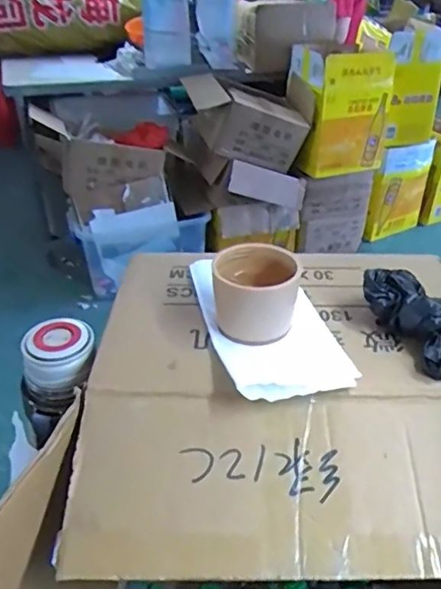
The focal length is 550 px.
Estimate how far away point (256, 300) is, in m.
0.383
